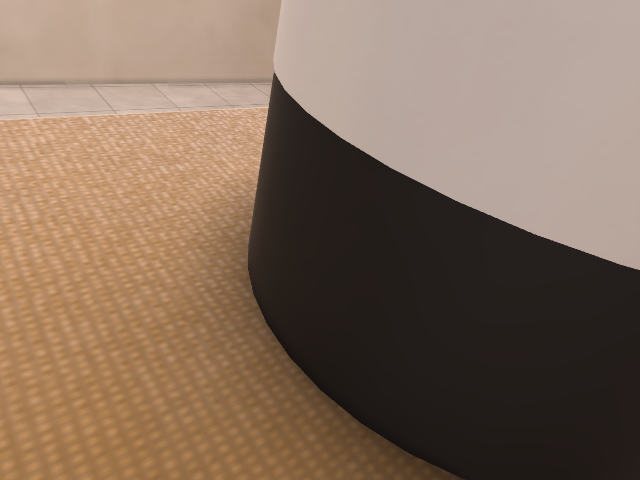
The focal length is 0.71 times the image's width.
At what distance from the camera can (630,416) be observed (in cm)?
13.8

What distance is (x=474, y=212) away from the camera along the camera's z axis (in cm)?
12.1

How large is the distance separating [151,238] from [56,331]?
0.237 ft

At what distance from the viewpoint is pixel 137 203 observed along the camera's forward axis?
266 mm

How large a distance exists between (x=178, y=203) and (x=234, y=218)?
0.035 metres

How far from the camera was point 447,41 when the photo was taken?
0.357ft

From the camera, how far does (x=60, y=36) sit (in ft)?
7.332

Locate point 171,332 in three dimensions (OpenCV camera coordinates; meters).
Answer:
(-0.062, 0.039, 0.194)

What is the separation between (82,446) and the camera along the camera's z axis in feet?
0.487

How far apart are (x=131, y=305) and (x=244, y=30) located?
2917mm

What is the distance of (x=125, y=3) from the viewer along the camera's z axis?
232.5cm

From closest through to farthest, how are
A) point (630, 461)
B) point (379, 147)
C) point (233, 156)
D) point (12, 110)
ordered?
point (379, 147), point (630, 461), point (233, 156), point (12, 110)

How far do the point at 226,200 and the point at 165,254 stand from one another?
0.066 m

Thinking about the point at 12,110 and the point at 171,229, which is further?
the point at 12,110

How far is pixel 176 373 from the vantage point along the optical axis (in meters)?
0.178

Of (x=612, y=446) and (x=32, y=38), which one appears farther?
(x=32, y=38)

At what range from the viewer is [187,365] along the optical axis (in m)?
0.182

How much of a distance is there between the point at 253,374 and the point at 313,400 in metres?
0.026

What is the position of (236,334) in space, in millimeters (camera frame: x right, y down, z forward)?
(-36, 41, 201)

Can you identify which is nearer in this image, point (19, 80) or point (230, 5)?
point (19, 80)

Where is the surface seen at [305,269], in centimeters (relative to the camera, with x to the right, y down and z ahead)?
(-0.5, 1.1, 17.3)

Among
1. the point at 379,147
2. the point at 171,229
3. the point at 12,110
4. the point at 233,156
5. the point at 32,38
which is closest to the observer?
the point at 379,147

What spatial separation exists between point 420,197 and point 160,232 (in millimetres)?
165
